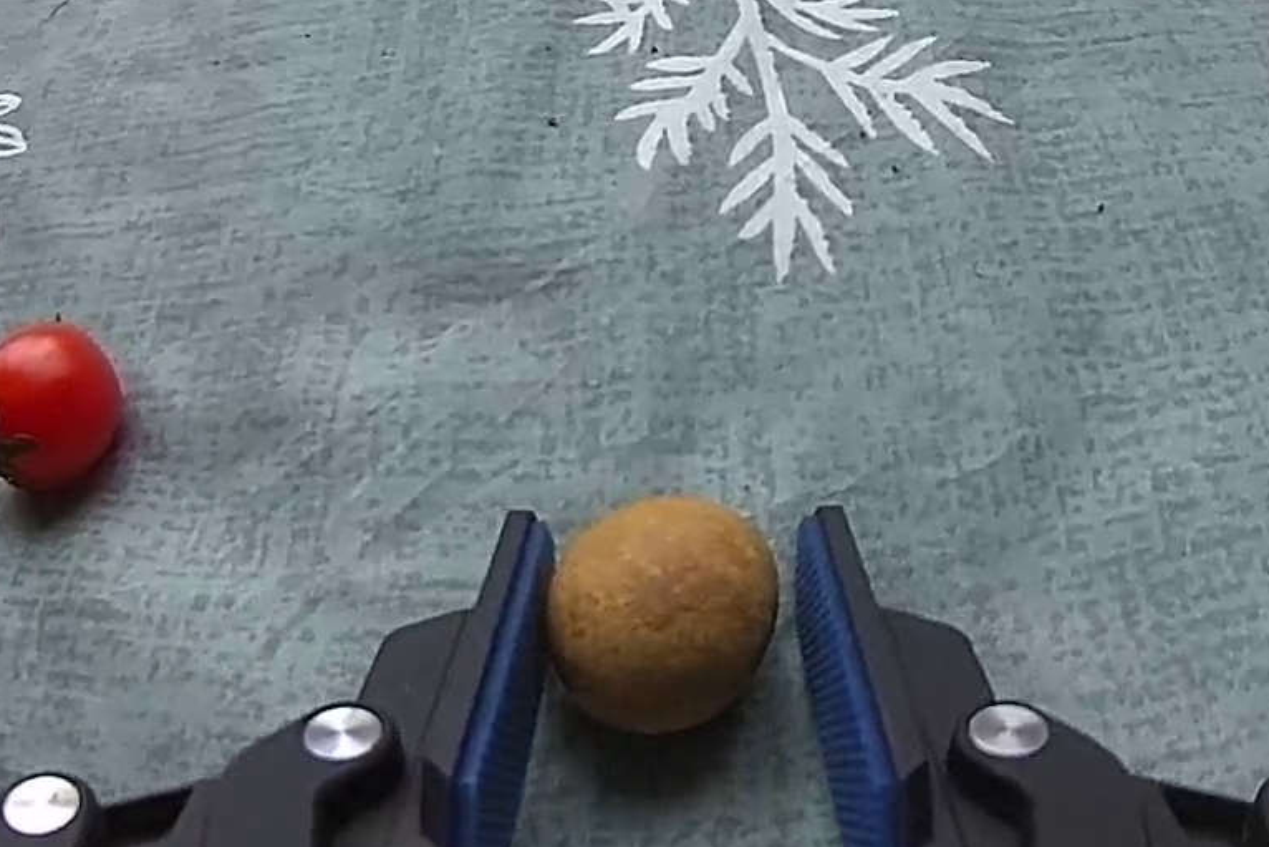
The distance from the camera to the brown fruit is 10.4 cm.
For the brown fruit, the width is 2.6 cm.
